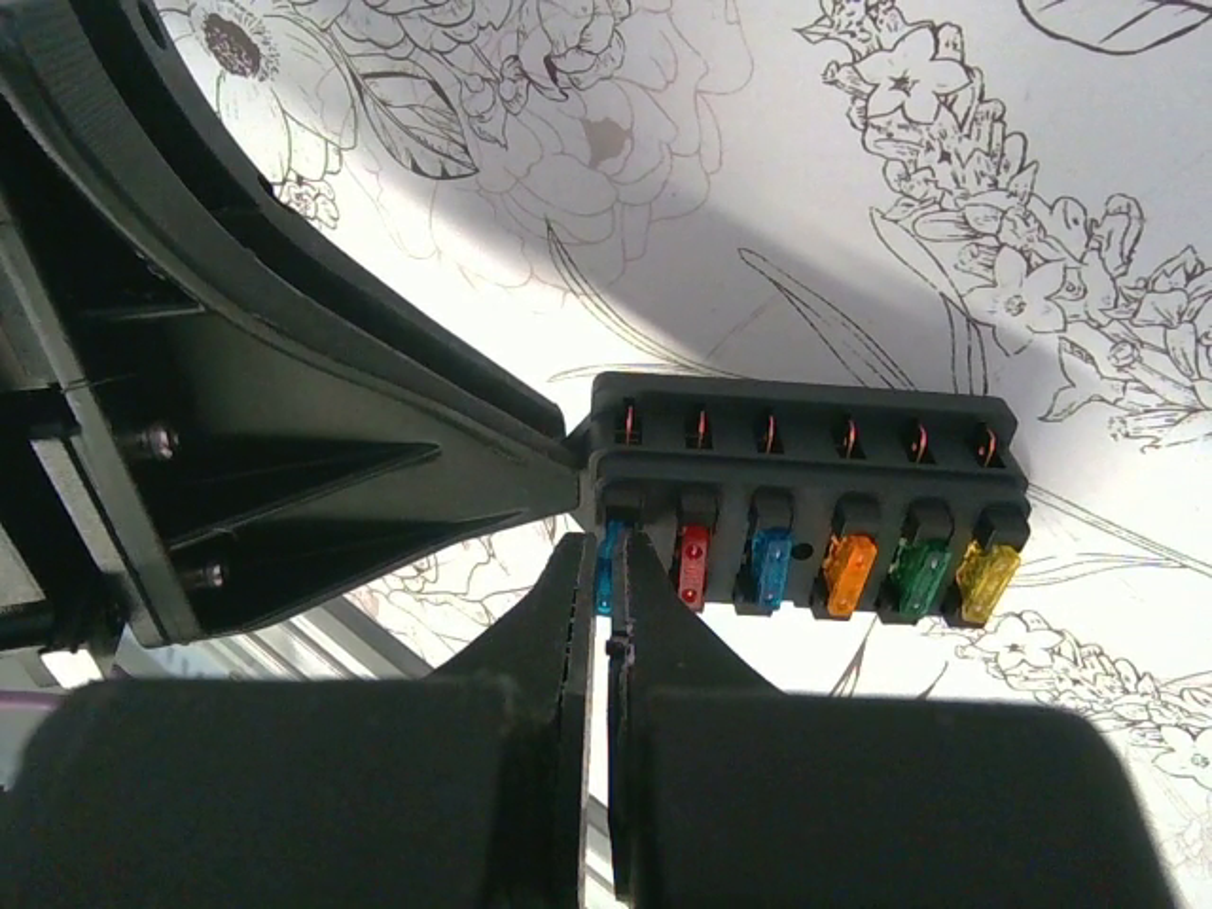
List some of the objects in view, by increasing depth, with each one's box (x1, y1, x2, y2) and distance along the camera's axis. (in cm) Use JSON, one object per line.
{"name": "red blade fuse", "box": [678, 525, 710, 612], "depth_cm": 14.9}
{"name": "yellow blade fuse", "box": [824, 534, 877, 617], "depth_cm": 15.0}
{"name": "yellow blade fuse", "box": [956, 542, 1021, 625], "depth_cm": 15.2}
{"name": "green blade fuse", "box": [890, 540, 953, 619], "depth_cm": 15.2}

